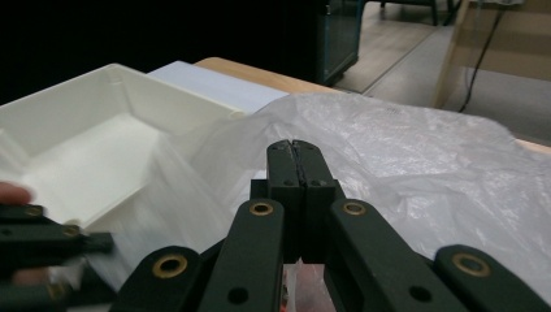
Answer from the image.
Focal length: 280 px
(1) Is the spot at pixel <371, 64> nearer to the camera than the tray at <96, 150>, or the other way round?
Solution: tray at <96, 150>
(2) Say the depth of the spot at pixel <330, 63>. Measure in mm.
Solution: 1707
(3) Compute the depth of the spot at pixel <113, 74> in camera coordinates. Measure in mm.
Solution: 434
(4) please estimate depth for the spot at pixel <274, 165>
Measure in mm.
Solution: 89
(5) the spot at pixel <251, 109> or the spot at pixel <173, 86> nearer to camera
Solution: spot at pixel <173, 86>
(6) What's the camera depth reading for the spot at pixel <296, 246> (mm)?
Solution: 83
